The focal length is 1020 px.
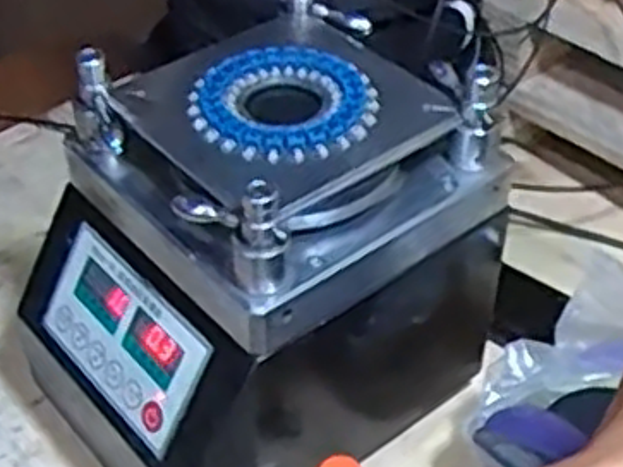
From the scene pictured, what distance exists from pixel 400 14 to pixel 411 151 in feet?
1.211

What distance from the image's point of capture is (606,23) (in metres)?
1.074

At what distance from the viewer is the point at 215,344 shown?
613mm

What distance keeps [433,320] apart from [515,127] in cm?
57.7

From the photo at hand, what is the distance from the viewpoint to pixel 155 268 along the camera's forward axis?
64.5cm

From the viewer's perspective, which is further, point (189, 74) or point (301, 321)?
point (189, 74)

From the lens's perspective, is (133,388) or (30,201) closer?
(133,388)

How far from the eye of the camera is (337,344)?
774 millimetres

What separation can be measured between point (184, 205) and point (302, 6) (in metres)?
0.221

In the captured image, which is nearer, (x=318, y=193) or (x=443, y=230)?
(x=318, y=193)

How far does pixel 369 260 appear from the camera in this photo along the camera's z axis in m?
0.618

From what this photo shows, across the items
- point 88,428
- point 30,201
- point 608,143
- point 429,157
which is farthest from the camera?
point 608,143

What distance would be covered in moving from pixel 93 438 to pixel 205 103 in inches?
11.81

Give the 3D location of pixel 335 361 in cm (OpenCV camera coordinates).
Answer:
(1.8, 9.8, 78.7)

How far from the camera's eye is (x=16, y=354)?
0.851m

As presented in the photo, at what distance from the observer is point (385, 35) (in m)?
0.981

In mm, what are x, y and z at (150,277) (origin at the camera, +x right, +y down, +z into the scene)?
(-104, 28, 652)

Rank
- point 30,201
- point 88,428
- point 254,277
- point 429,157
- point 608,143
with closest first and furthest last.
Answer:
point 254,277, point 429,157, point 88,428, point 30,201, point 608,143

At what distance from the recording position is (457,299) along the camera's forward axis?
2.581ft

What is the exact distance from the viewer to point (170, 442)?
25.42 inches

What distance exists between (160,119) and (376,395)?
0.297 metres

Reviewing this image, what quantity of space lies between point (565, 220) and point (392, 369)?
0.911 ft

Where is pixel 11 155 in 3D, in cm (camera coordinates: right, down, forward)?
(-31.1, -8.1, 104.5)
